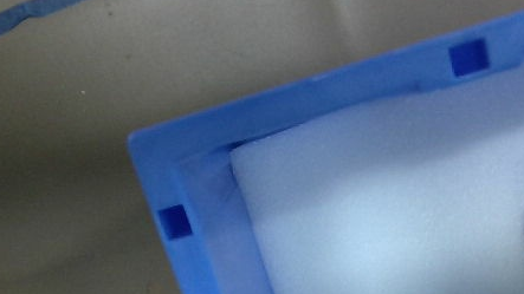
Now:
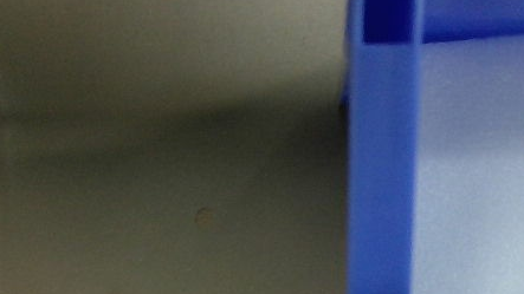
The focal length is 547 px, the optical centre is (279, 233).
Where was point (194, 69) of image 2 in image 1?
[111, 186]
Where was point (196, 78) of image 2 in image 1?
[115, 192]
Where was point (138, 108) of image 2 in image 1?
[80, 225]
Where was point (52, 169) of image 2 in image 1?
[32, 285]
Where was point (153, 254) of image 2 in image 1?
out of view
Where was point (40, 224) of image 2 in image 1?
out of view
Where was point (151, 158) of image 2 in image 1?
[102, 258]
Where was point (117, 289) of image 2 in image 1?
out of view
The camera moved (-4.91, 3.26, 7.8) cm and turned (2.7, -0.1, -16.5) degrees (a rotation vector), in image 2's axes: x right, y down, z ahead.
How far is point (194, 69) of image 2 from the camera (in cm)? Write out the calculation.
Match in image 1: (111, 186)
Lens distortion: small
Without the rotation = (111, 186) rotated by (-2.7, 0.1, 16.5) degrees = (129, 166)
Parallax in y = 166 - 69 = 97 px
Pixels from centre = 166 - 233 = -67 px
Depth = (focal length · move down - pixels from centre · move ahead) / parallax = (547 · 3.26 - (-67) · 7.8) / 97 = (1783.22 - (-522.6)) / 97 = 2305.82 / 97 = 23.8 cm
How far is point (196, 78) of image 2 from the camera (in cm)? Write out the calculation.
Match in image 1: (115, 192)
Lens distortion: small
Without the rotation = (115, 192) rotated by (-2.7, 0.1, 16.5) degrees = (131, 173)
Parallax in y = 173 - 78 = 95 px
Pixels from centre = 173 - 233 = -60 px
Depth = (focal length · move down - pixels from centre · move ahead) / parallax = (547 · 3.26 - (-60) · 7.8) / 95 = (1783.22 - (-468)) / 95 = 2251.22 / 95 = 23.7 cm
